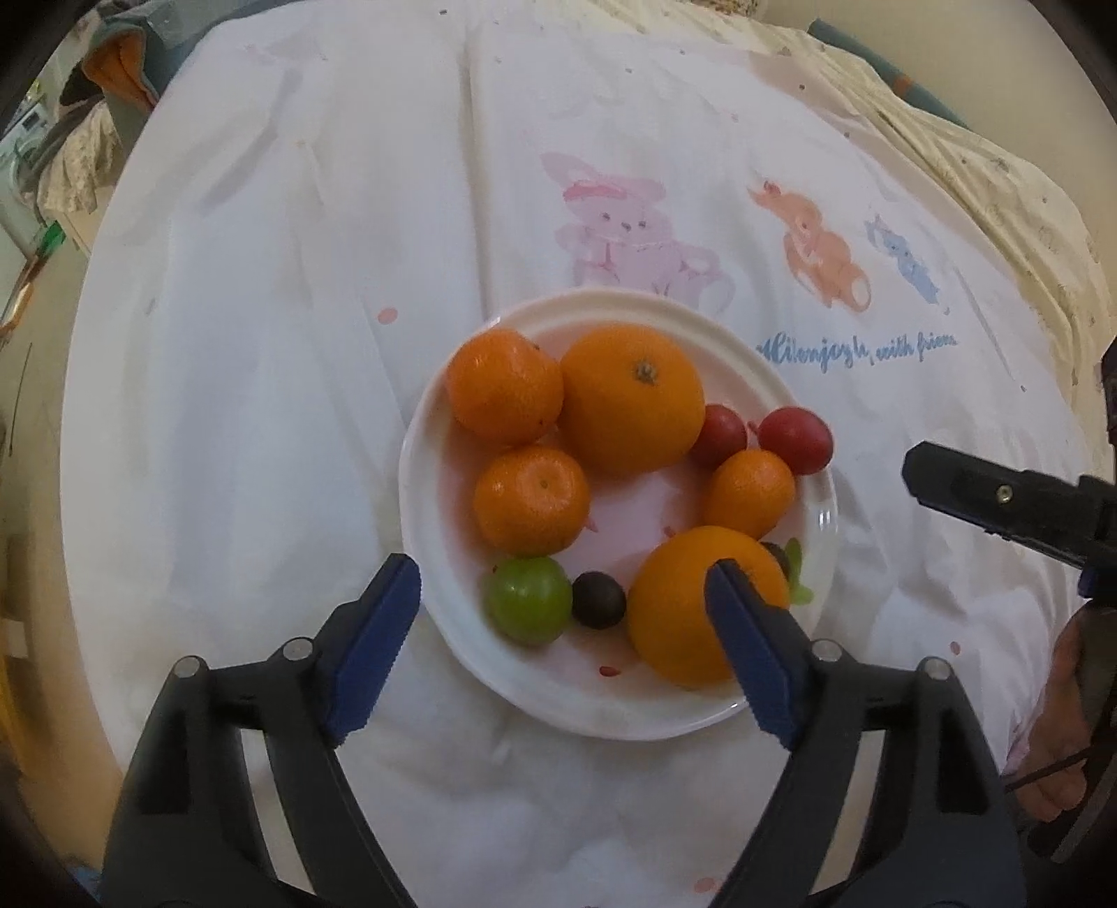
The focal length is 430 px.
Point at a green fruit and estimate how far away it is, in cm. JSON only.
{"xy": [529, 597], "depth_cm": 14.1}
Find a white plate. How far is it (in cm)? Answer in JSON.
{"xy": [556, 682], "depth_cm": 13.9}
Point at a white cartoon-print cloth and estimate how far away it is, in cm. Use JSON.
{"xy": [350, 181], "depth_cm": 21.1}
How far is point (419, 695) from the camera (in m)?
0.13
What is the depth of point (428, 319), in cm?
19.2
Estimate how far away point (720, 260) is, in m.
0.25
